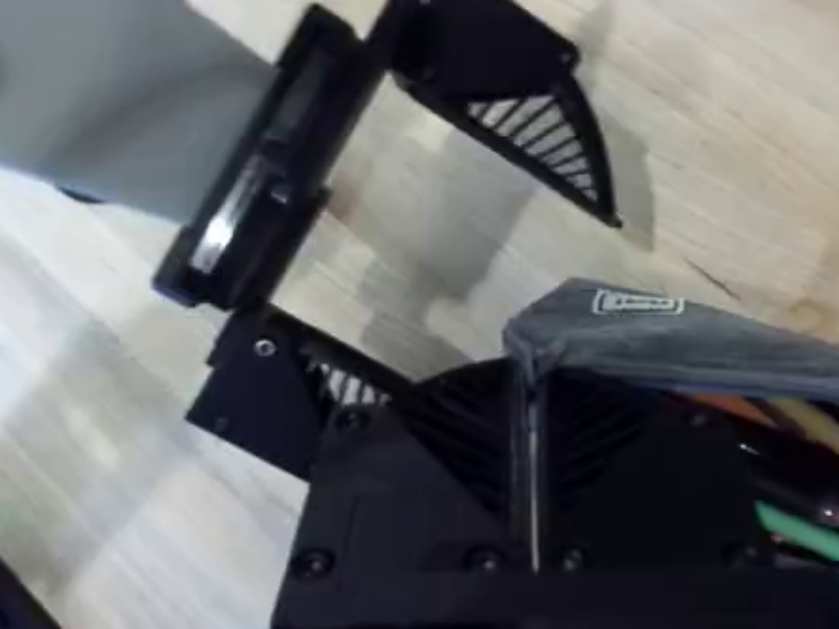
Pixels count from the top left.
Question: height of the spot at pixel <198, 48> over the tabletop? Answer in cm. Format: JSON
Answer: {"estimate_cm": 19.1}

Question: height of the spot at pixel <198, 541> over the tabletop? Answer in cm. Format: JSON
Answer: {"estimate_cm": 0.0}

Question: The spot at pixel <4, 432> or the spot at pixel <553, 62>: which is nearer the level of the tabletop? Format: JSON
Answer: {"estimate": "spot at pixel <4, 432>"}

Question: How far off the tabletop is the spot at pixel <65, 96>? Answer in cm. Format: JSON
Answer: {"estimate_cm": 21.6}

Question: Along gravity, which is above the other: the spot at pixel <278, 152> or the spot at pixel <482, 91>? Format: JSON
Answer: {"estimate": "spot at pixel <278, 152>"}

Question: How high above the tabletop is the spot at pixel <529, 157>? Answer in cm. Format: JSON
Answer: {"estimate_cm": 9.7}

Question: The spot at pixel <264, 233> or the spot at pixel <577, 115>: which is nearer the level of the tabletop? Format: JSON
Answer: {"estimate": "spot at pixel <577, 115>"}

